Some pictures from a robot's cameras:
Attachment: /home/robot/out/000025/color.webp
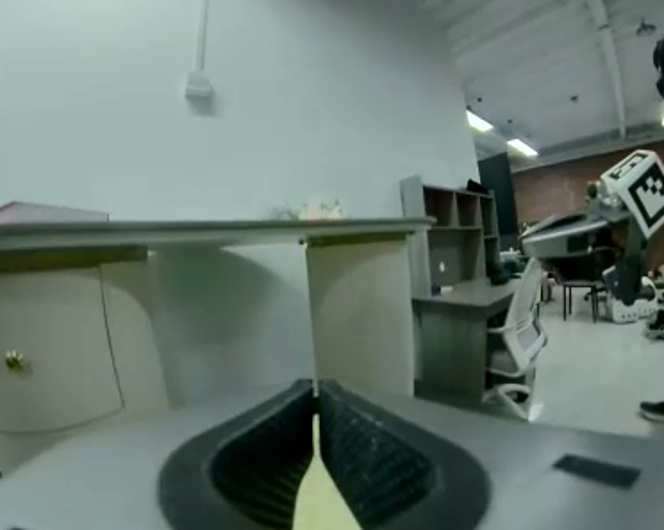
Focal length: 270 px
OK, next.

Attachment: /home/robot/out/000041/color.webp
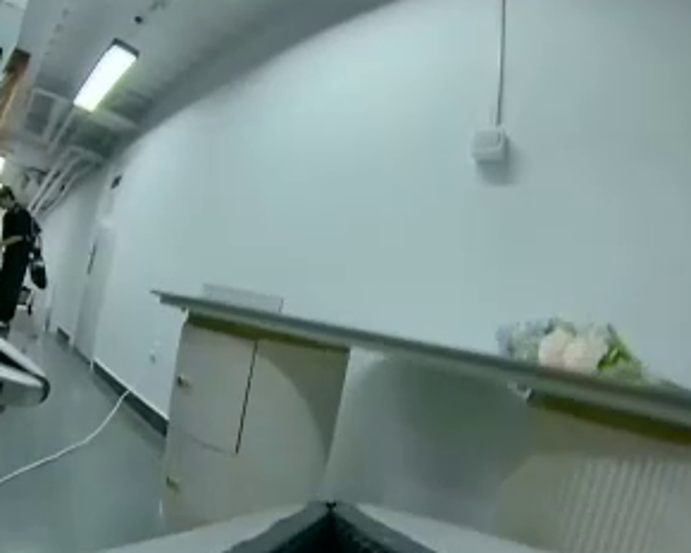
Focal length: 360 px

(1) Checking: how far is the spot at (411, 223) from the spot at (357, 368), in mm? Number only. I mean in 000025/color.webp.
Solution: 372
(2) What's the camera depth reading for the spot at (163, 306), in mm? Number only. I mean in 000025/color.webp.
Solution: 758
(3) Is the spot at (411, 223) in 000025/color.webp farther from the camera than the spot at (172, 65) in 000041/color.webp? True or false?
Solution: False
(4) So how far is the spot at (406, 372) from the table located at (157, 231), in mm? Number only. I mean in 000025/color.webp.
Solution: 645
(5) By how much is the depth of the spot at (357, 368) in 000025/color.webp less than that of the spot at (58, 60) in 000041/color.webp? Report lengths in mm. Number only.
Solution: 1778
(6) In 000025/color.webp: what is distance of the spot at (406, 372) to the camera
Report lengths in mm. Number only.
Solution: 676
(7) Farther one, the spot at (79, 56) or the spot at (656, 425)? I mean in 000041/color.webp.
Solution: spot at (79, 56)
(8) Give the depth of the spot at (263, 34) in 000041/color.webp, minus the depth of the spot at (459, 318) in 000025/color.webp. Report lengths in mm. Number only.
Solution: 889
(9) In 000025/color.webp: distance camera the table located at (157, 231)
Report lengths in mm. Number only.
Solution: 313
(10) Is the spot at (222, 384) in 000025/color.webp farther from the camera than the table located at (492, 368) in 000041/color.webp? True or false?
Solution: True
